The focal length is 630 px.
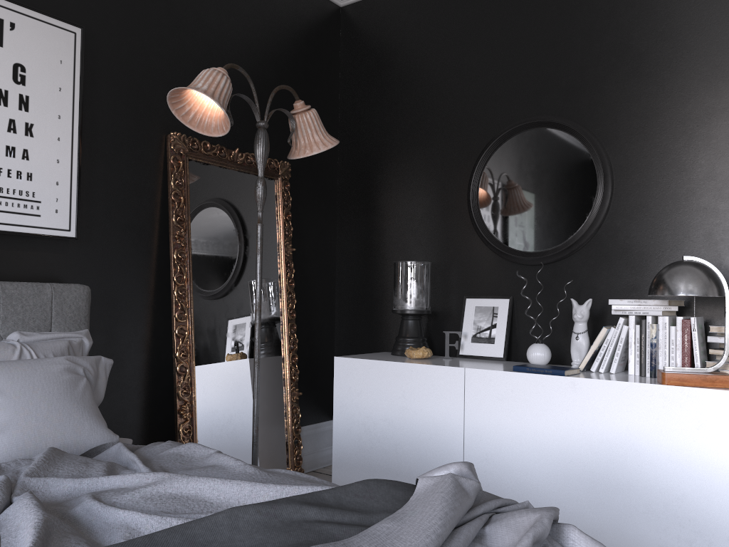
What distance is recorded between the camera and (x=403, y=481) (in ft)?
12.0

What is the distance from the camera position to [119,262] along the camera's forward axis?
3.39m

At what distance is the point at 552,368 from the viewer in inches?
126

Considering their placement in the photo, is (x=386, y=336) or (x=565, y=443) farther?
(x=386, y=336)

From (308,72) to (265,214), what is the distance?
1.19 meters

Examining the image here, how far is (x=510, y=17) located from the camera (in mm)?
4064

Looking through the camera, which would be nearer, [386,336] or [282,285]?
[282,285]

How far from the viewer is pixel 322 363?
4735mm

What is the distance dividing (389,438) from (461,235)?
1.43 meters

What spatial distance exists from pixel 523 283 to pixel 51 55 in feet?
9.47

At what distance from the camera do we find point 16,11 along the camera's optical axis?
292cm

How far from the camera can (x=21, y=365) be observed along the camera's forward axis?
240 cm

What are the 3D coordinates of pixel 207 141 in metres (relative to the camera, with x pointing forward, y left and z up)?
(3.81, 0.95, 0.87)

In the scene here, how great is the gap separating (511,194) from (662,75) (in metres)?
1.05

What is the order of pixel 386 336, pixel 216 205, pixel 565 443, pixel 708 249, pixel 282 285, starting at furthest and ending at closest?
pixel 386 336 > pixel 282 285 > pixel 216 205 > pixel 708 249 > pixel 565 443

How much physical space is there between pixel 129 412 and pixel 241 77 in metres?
2.19

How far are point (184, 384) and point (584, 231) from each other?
245cm

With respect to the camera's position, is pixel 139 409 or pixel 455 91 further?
pixel 455 91

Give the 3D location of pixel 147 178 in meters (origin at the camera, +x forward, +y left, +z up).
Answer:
(3.53, 1.22, 0.60)

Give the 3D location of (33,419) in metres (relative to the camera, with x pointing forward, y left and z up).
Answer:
(2.25, 1.18, -0.47)

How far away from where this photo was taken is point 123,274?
3.41 meters

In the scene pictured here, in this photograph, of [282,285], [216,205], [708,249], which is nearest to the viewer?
[708,249]

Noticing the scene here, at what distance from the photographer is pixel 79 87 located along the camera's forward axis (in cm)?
316
